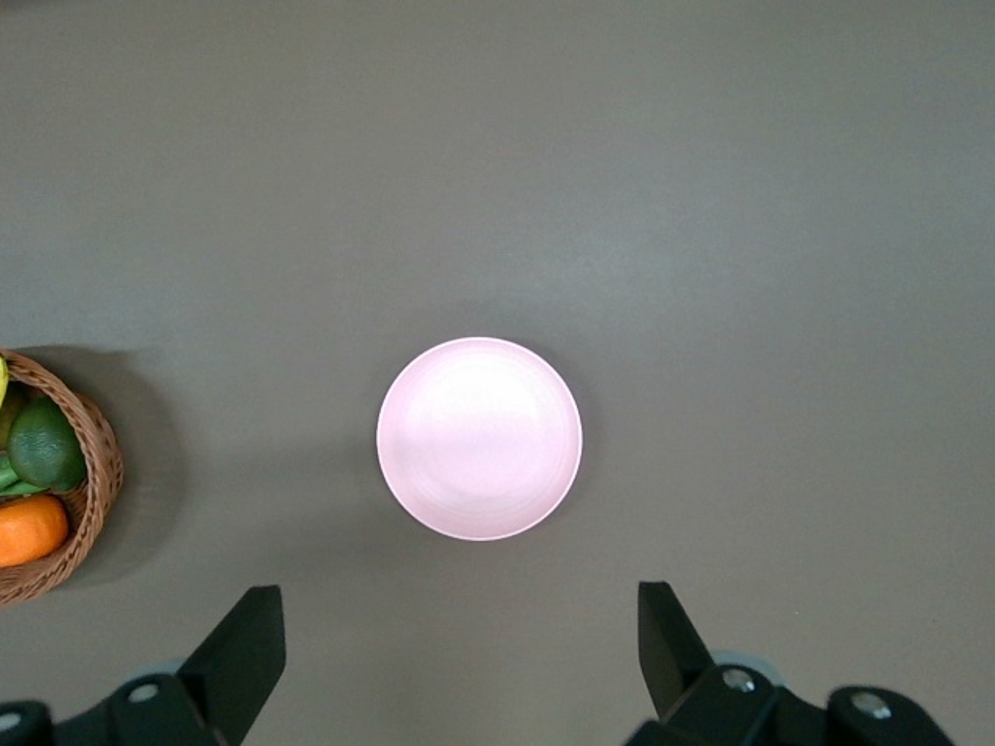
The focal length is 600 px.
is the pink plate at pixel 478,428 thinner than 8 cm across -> no
